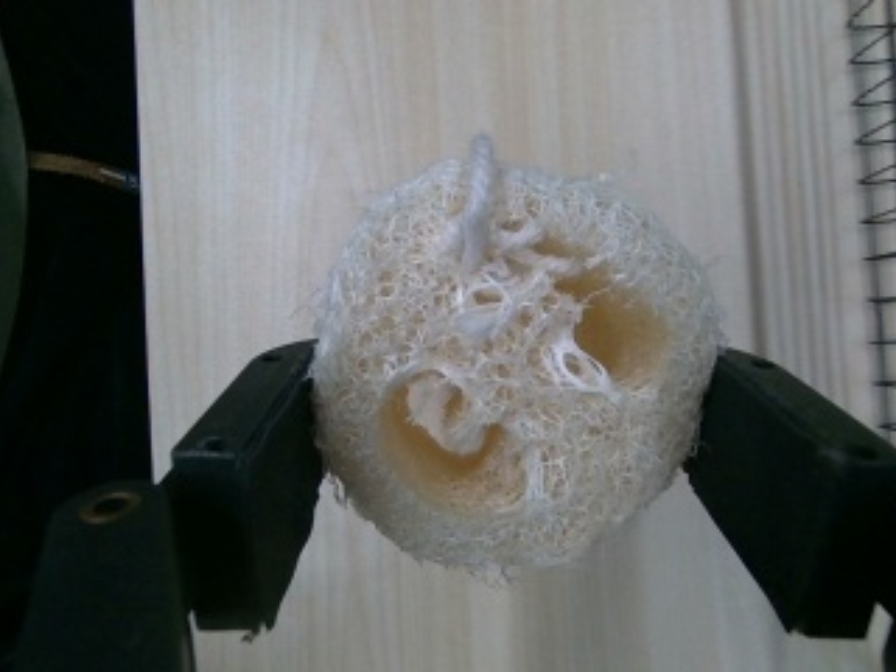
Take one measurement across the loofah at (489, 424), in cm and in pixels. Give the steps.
Actual span ≈ 5.2 cm
Edges: (441, 562), (573, 184)
Apparent span = sqrt((573 - 441)^2 + (562 - 184)^2) = 400 px
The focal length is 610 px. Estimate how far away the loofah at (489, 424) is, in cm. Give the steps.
Depth = focal length * actual span / apparent span = 610 * 5.2 / 400 = 7.9 cm
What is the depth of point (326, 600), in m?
0.21
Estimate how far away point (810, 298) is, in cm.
20.1
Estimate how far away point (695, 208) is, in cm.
20.4
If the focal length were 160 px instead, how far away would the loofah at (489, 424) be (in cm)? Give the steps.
Depth = focal length * actual span / apparent span = 160 * 5.2 / 400 = 2.1 cm
